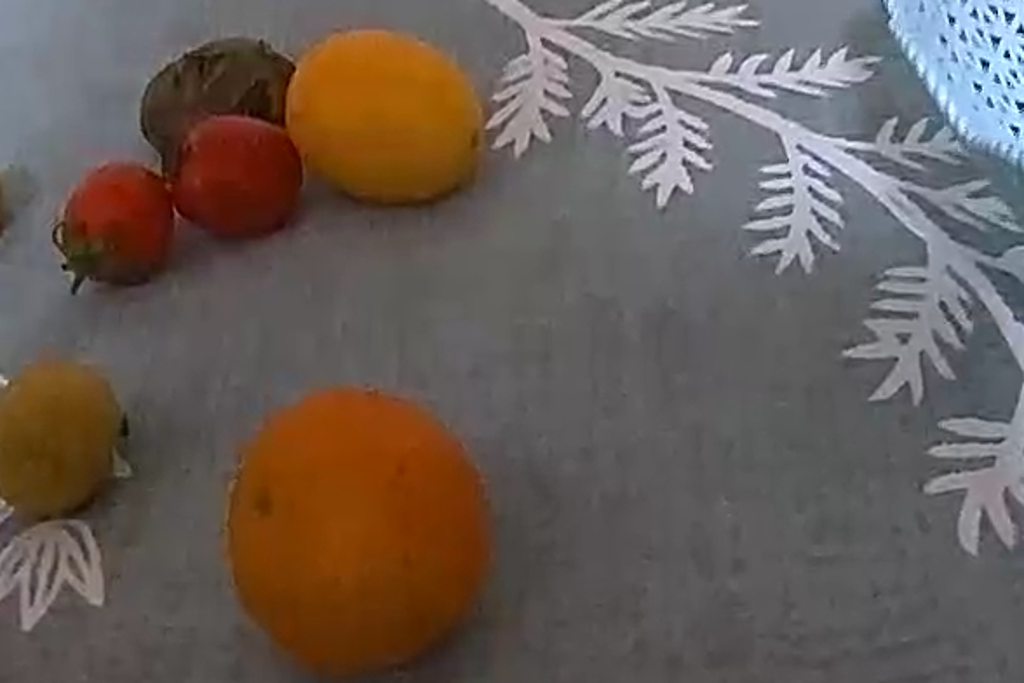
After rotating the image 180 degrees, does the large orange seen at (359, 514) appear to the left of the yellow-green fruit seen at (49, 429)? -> Yes
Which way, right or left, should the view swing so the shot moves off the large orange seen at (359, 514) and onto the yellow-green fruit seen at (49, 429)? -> Left
